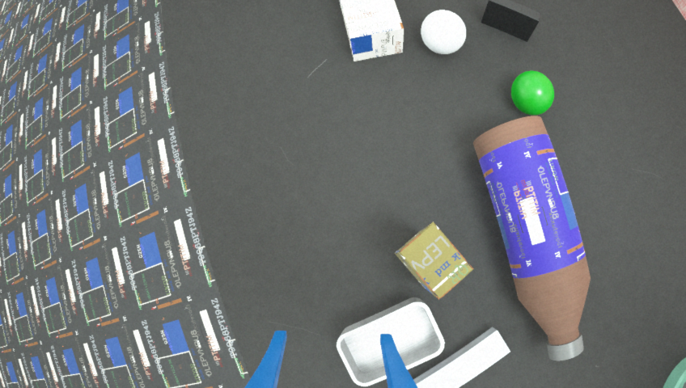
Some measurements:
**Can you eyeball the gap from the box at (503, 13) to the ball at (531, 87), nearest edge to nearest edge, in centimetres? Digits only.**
5

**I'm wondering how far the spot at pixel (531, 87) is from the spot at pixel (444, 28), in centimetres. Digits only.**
9

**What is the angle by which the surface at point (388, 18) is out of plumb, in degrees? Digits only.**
90

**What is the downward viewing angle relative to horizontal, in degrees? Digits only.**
78

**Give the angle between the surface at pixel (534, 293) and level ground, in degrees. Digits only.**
56

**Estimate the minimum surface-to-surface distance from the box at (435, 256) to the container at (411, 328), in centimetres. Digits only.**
1

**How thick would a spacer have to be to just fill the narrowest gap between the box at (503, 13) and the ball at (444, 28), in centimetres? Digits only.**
3

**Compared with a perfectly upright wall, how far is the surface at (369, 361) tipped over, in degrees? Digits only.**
90

